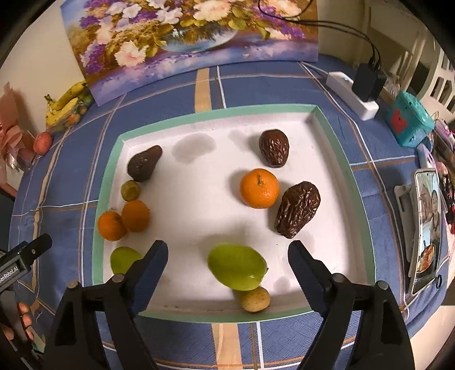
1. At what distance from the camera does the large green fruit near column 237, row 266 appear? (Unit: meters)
That's 0.124 m.
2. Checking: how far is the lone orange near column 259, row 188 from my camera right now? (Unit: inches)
It's about 6.1 in away.
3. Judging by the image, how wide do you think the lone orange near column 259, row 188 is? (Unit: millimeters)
38 mm or so.
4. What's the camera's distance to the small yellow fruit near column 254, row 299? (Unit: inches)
It's 5.0 in away.
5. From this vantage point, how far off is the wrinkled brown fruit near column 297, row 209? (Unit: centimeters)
14.5 cm.
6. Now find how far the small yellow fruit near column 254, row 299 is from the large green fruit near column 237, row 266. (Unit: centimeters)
Looks like 3.7 cm.
